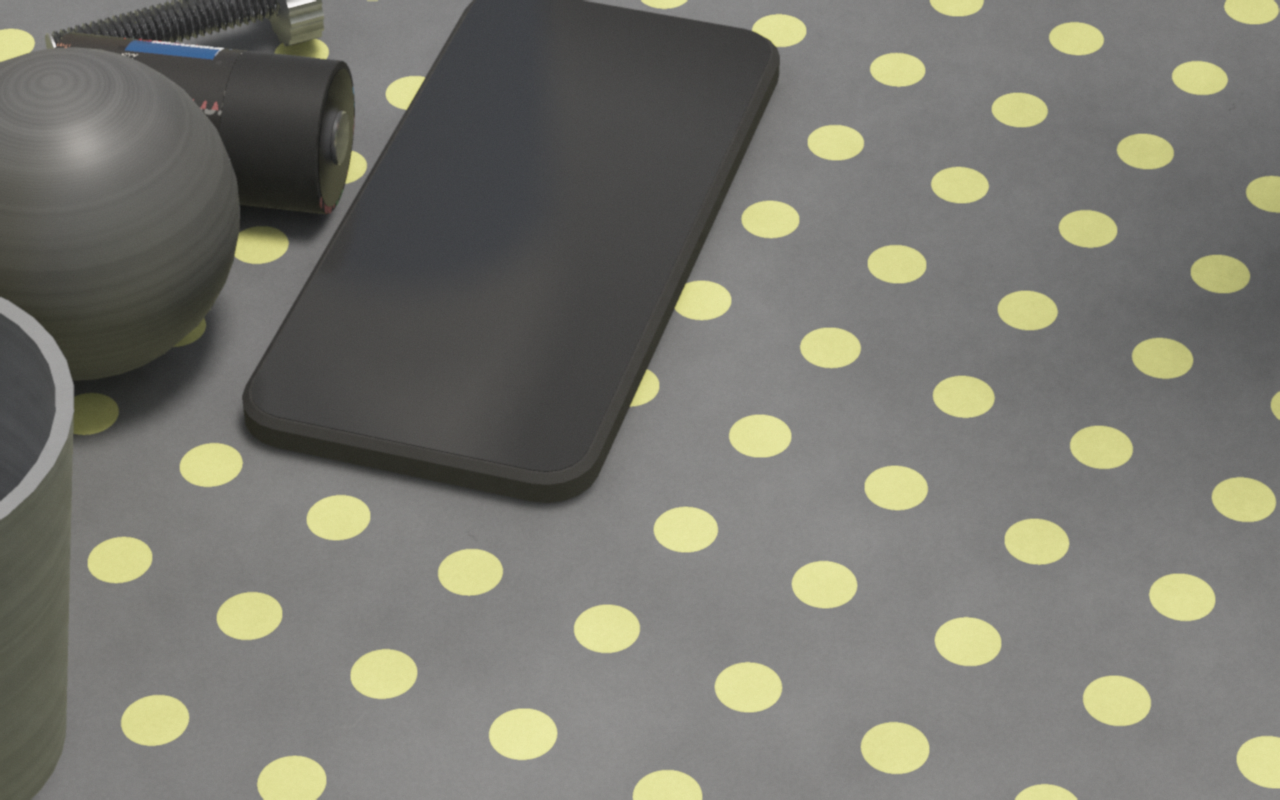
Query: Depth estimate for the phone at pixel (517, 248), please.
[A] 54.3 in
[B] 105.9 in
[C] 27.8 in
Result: [C]
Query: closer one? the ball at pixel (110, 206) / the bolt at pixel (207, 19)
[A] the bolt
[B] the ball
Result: [B]
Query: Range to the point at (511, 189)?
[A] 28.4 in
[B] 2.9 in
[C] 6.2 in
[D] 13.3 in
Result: [A]
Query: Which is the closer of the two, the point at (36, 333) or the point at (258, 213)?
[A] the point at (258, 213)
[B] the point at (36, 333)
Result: [B]
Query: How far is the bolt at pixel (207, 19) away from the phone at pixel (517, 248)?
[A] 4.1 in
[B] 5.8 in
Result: [A]
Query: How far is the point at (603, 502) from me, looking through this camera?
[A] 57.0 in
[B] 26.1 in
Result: [B]
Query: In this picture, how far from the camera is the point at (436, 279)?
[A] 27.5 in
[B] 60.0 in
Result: [A]
